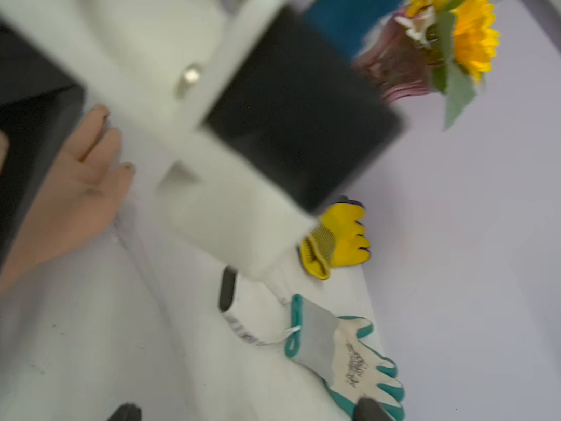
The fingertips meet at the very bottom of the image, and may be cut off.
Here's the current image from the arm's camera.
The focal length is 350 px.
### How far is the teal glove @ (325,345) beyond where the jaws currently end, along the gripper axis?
about 230 mm

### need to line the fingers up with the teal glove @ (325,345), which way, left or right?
right

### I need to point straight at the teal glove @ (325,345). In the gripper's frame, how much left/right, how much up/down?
right by 88 mm; down by 204 mm

